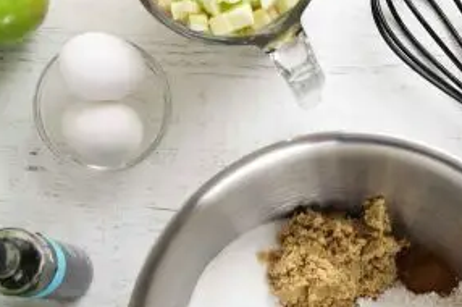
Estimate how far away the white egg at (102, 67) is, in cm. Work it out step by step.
Edge pixels: (59, 67), (147, 67)
Physical size ≈ 7.6 cm
Size in the image = 147 - 59 = 88 px
Focal length ≈ 860 px
Distance from the camera = focal length * physical size / size in the image = 860 * 7.6 / 88 = 74.3 cm
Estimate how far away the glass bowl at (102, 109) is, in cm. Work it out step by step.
Edge pixels: (32, 101), (170, 101)
Physical size ≈ 12.6 cm
Size in the image = 170 - 32 = 138 px
Distance from the camera = focal length * physical size / size in the image = 860 * 12.6 / 138 = 78.5 cm
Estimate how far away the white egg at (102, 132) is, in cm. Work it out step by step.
Edge pixels: (60, 132), (144, 132)
Physical size ≈ 7.4 cm
Size in the image = 144 - 60 = 84 px
Distance from the camera = focal length * physical size / size in the image = 860 * 7.4 / 84 = 75.8 cm
